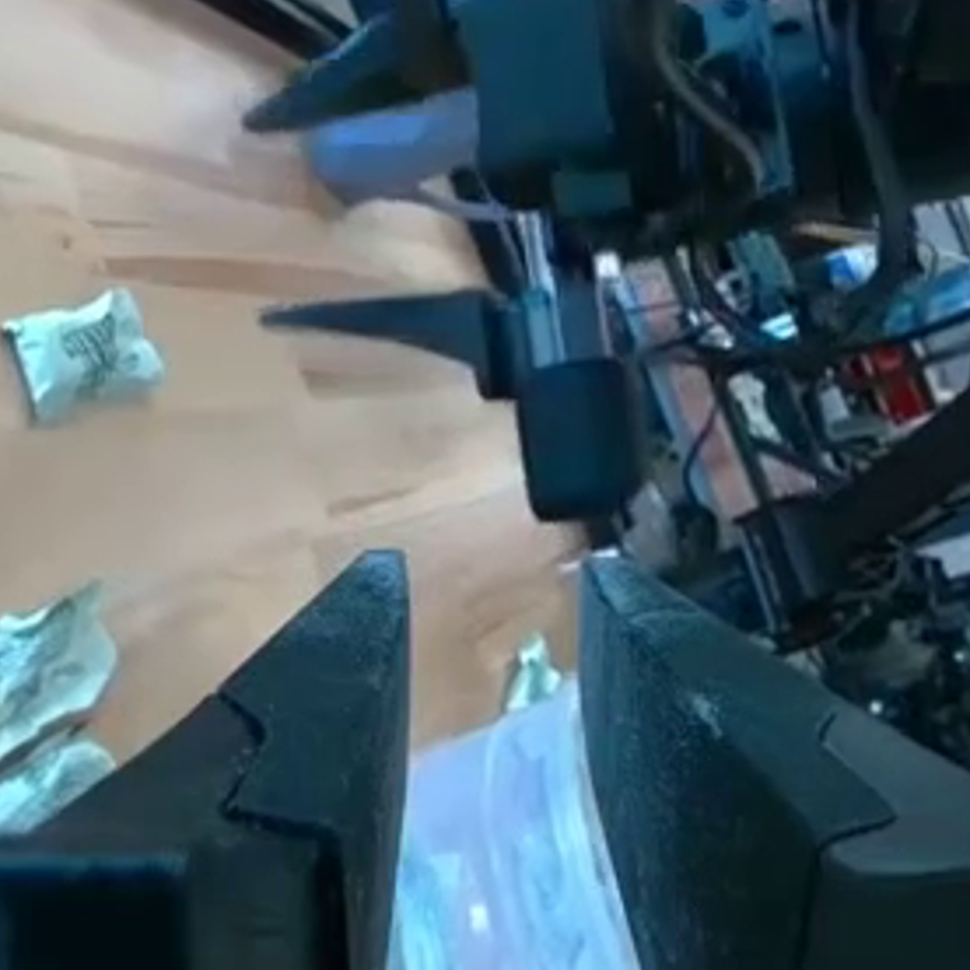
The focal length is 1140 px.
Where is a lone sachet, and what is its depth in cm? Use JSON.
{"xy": [82, 355], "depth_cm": 30.9}
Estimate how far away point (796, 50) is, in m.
0.262
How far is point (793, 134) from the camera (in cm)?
26.4
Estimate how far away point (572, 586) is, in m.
0.665
